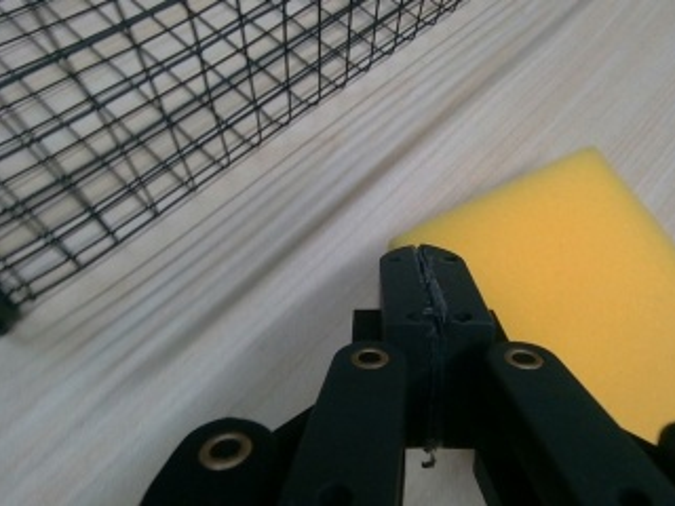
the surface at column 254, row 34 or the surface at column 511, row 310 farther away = The surface at column 254, row 34.
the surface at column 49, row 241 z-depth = 140 mm.
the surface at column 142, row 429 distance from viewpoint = 121 mm.
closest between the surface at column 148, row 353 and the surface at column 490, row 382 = The surface at column 490, row 382.
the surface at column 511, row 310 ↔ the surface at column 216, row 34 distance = 146 mm.
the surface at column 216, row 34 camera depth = 177 mm.
